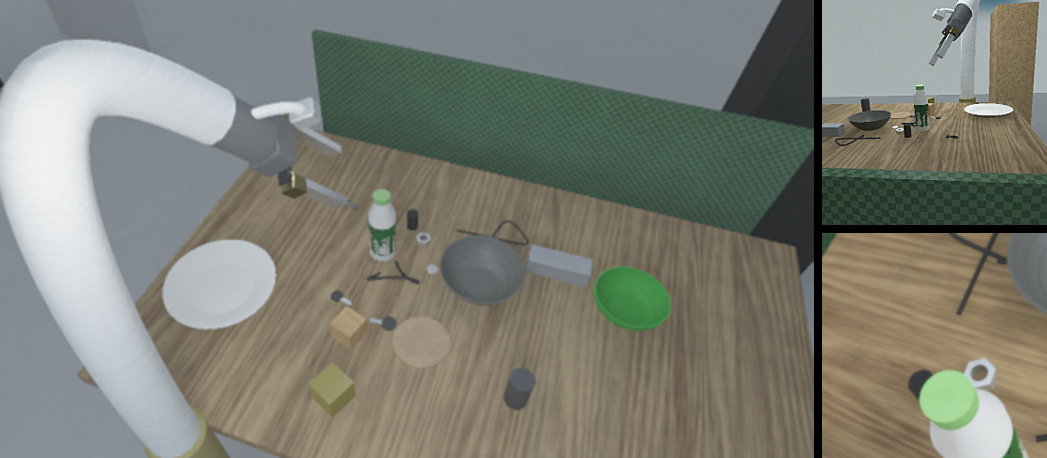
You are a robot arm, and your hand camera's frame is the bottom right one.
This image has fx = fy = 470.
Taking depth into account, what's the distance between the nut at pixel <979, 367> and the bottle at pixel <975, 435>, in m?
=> 0.162 m
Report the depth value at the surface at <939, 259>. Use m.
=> 0.507 m
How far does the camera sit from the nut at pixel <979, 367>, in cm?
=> 42.2 cm
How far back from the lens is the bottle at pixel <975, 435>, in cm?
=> 26.4 cm
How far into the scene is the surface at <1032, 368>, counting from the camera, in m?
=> 0.415 m
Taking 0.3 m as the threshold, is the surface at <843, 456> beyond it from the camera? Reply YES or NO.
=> YES
